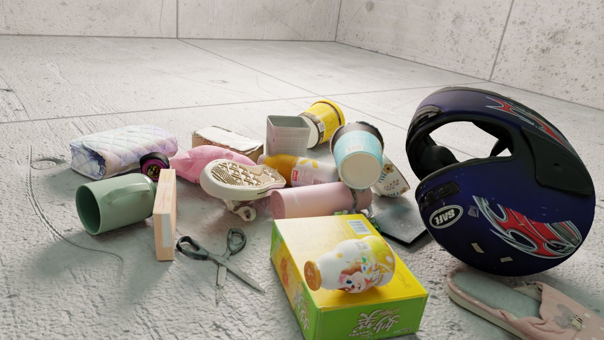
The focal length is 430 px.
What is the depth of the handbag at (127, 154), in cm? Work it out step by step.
Edge pixels: (70, 163), (176, 138)
Real size parallel to the image plane ≈ 23.1 cm
Size in pixels = √((176 − 70)² + (163 − 138)²) = 109 px
Depth = focal length × real size / size in pixels = 430 × 23.1 / 109 = 91.1 cm
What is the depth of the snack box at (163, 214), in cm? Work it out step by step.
Edge pixels: (165, 169), (164, 261)
Real size parallel to the image plane ≈ 14.9 cm
Size in pixels = √((165 − 164)² + (261 − 169)²) = 92 px
Depth = focal length × real size / size in pixels = 430 × 14.9 / 92 = 69.6 cm
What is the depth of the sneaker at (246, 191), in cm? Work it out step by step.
Edge pixels: (201, 172), (256, 214)
Real size parallel to the image plane ≈ 12.7 cm
Size in pixels = √((256 − 201)² + (214 − 172)²) = 69 px
Depth = focal length × real size / size in pixels = 430 × 12.7 / 69 = 79.1 cm
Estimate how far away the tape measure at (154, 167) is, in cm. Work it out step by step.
Edge pixels: (140, 166), (170, 166)
Real size parallel to the image plane ≈ 6.1 cm
Size in pixels = 170 − 140 = 30 px
Depth = focal length × real size / size in pixels = 430 × 6.1 / 30 = 87.4 cm
